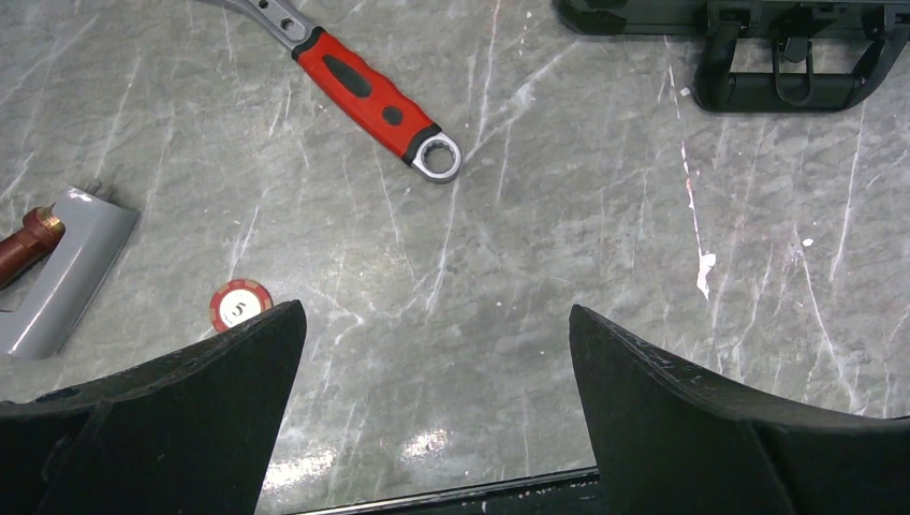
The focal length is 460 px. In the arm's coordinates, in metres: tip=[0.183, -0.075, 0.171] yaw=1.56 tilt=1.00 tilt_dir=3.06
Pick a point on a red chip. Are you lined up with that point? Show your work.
Red chip: pixel (240, 304)
Where the gripper would land if it went straight down: (419, 312)
Error right in the image ≈ -0.117 m
Error up in the image ≈ 0.004 m
Image right, in the arm's axes = (cos(yaw), sin(yaw)) = (cos(1.56), sin(1.56)) = (0.011, 1.000)
Image up, in the arm's axes = (-sin(yaw), cos(yaw)) = (-1.000, 0.011)
Move = error right * image right + error up * image up = -0.117 * (0.011, 1.000) + 0.004 * (-1.000, 0.011) = (-0.005, -0.117) m
Target = tip + move = (0.183, -0.075) + (-0.005, -0.117) = (0.178, -0.192) m
Length of the move = sqrt((-0.005)^2 + (-0.117)^2) = 0.117 m
Lined up (within 0.02 m)? 0.117 >= 0.02, so no
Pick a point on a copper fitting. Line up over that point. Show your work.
Copper fitting: pixel (28, 243)
Where the gripper would land if it went straight down: (419, 312)
Error right in the image ≈ -0.236 m
Error up in the image ≈ 0.038 m
Image right, in the arm's axes = (cos(yaw), sin(yaw)) = (cos(1.56), sin(1.56)) = (0.011, 1.000)
Image up, in the arm's axes = (-sin(yaw), cos(yaw)) = (-1.000, 0.011)
Move = error right * image right + error up * image up = -0.236 * (0.011, 1.000) + 0.038 * (-1.000, 0.011) = (-0.041, -0.236) m
Target = tip + move = (0.183, -0.075) + (-0.041, -0.236) = (0.142, -0.311) m
Length of the move = sqrt((-0.041)^2 + (-0.236)^2) = 0.240 m
Lined up to begin with (within 0.02 m)? 0.240 >= 0.02, so no
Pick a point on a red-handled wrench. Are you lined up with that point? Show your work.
Red-handled wrench: pixel (365, 96)
Where the gripper would land if it went straight down: (419, 312)
Error right in the image ≈ -0.039 m
Error up in the image ≈ 0.141 m
Image right, in the arm's axes = (cos(yaw), sin(yaw)) = (cos(1.56), sin(1.56)) = (0.011, 1.000)
Image up, in the arm's axes = (-sin(yaw), cos(yaw)) = (-1.000, 0.011)
Move = error right * image right + error up * image up = -0.039 * (0.011, 1.000) + 0.141 * (-1.000, 0.011) = (-0.141, -0.037) m
Target = tip + move = (0.183, -0.075) + (-0.141, -0.037) = (0.042, -0.112) m
Length of the move = sqrt((-0.141)^2 + (-0.037)^2) = 0.146 m
Lined up (within 0.02 m)? 0.146 >= 0.02, so no
